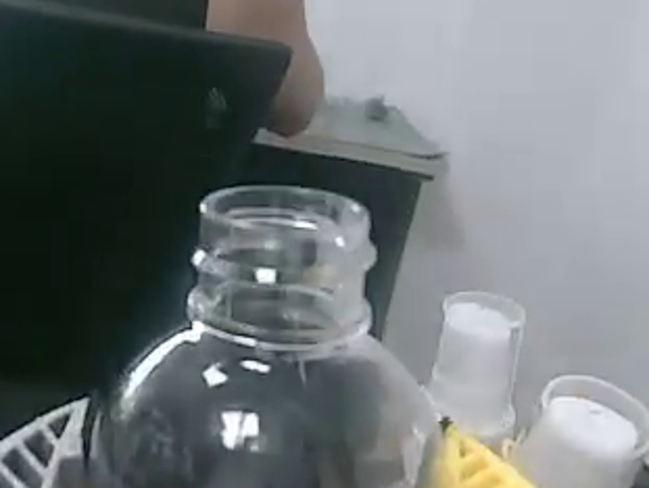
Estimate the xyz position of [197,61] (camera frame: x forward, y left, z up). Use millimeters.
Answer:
(582, 78, 113)

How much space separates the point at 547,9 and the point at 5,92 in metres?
1.280

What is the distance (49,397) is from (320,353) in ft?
1.141

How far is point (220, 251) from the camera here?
0.112m

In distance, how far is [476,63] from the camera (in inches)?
67.48

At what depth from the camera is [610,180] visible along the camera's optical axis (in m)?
1.520

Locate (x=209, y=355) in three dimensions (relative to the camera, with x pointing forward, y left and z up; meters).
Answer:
(0.111, 0.013, -0.013)

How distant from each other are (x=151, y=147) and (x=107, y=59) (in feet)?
0.238

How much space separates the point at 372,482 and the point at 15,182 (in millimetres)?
530

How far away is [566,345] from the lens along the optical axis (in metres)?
1.576

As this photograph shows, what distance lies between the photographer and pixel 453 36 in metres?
1.708

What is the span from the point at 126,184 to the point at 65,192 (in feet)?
0.133

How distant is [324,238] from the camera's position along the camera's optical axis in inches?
4.37

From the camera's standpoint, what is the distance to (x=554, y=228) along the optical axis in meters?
1.680

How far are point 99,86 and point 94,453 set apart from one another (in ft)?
1.585

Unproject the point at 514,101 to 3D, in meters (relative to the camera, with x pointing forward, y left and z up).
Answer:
(1.708, -0.327, 0.249)

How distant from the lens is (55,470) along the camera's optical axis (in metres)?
0.109

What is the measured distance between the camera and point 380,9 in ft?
5.680
